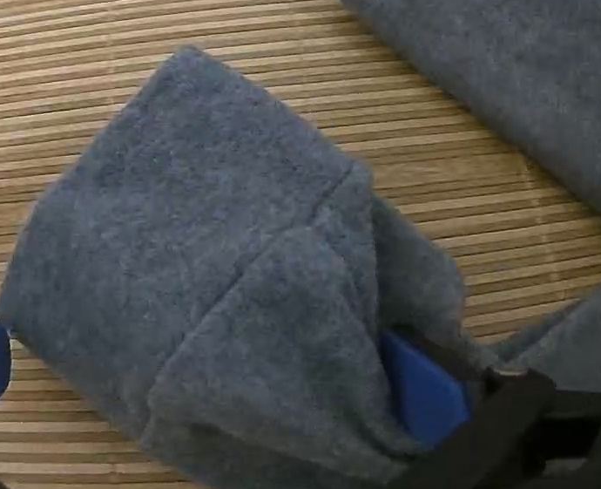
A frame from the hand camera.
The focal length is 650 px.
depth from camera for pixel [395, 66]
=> 0.189 m
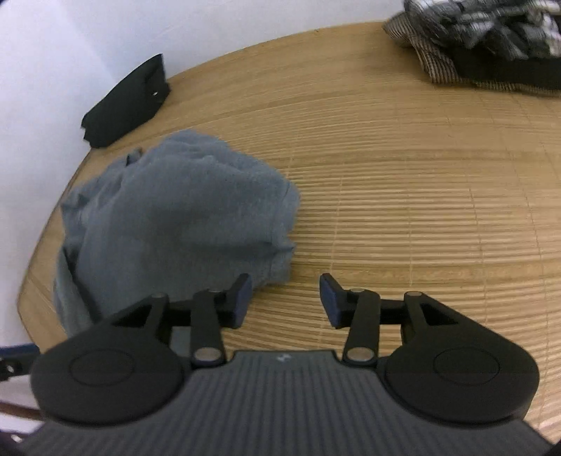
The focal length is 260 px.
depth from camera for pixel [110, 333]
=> 0.060 m
